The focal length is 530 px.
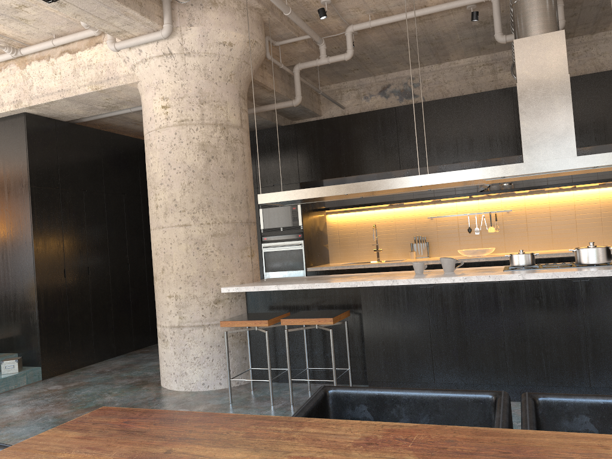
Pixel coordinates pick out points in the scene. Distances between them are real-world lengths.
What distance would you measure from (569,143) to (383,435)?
340cm

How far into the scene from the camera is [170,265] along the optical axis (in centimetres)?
504

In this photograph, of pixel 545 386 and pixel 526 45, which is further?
pixel 526 45

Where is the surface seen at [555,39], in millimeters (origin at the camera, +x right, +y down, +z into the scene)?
(1926, -1465, 4092)

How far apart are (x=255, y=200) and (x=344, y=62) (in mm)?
2344

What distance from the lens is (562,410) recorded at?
1717 mm

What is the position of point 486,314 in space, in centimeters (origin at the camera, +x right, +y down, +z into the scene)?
(137, 64, 401)

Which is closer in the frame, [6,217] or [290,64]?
[6,217]

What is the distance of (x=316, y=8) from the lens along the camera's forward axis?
5.67 m

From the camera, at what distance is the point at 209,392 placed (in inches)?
191

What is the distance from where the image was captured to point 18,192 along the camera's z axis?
6.02m

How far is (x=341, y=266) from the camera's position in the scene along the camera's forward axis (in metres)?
7.36

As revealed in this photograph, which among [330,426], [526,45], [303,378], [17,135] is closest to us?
[330,426]

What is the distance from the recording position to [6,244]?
20.0 ft

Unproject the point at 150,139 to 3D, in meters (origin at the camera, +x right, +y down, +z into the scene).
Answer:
(-1.52, -0.88, 5.18)

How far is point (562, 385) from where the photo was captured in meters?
3.82

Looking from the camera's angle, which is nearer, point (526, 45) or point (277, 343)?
point (526, 45)

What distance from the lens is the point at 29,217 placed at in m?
5.96

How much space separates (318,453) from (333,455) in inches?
1.6

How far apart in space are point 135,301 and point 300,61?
397 cm

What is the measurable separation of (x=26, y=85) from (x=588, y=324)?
5.89 m

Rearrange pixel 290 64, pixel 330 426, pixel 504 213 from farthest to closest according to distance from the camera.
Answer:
pixel 504 213 > pixel 290 64 > pixel 330 426

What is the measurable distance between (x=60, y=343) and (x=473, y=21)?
6193 millimetres
